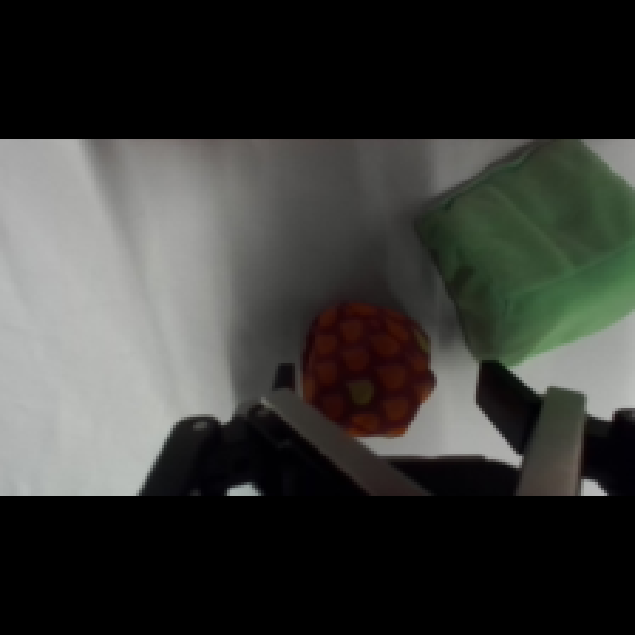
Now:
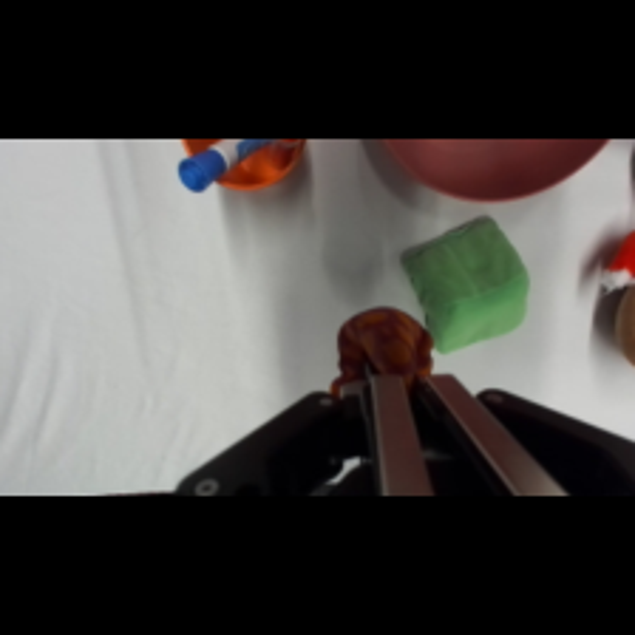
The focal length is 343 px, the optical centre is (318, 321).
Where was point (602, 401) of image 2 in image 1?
out of view
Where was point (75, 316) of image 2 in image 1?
out of view
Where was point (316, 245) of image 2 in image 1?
[261, 208]
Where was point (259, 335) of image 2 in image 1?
[184, 375]
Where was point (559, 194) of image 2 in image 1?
out of view
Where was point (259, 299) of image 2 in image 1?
[174, 313]
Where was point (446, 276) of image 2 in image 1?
[504, 241]
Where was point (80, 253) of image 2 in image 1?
out of view
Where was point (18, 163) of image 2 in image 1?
out of view
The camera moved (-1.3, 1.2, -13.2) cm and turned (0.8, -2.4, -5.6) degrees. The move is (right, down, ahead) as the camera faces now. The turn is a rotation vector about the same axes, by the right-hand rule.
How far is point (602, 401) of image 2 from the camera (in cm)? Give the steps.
In image 1: out of view, so can't triangulate
Depth by eye ~ 33.6 cm
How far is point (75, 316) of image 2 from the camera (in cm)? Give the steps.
In image 1: out of view, so can't triangulate
Depth by eye ~ 32.5 cm
